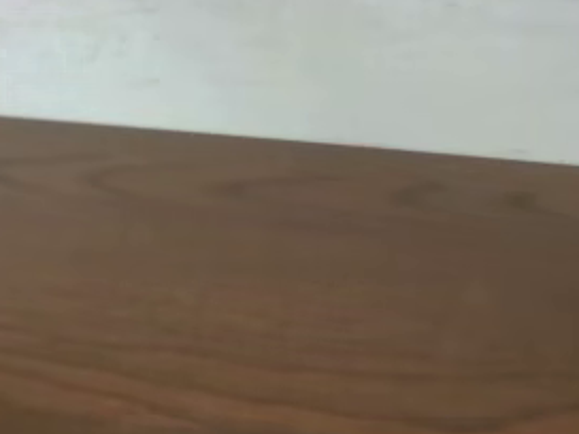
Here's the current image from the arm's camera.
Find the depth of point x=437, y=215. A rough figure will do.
Maybe 51 centimeters.
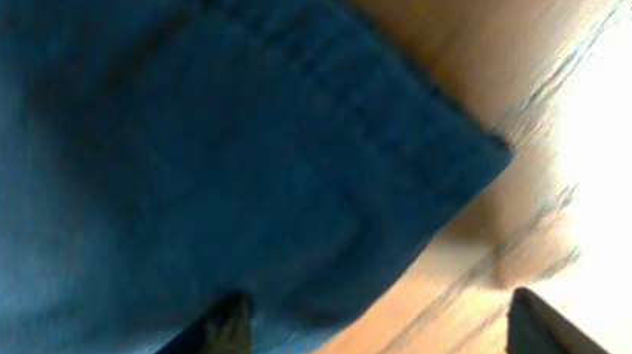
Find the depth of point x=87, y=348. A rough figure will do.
Maybe 13 centimeters.
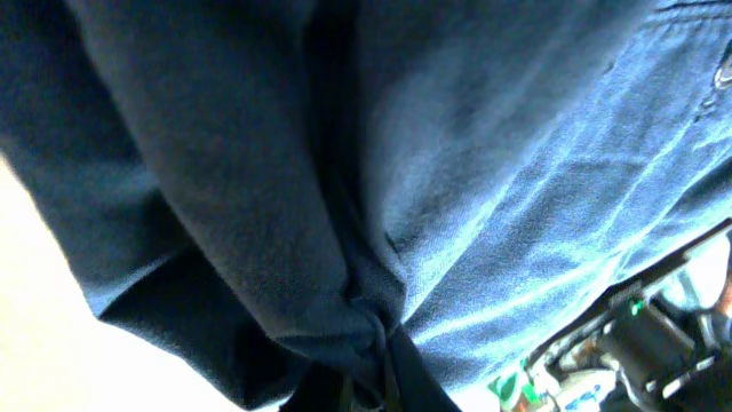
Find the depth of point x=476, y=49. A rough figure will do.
Maybe 9 centimeters.
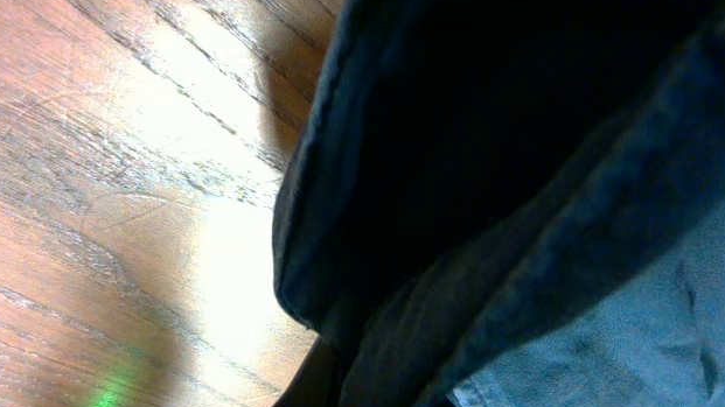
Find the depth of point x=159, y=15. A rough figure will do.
Maybe 7 centimeters.
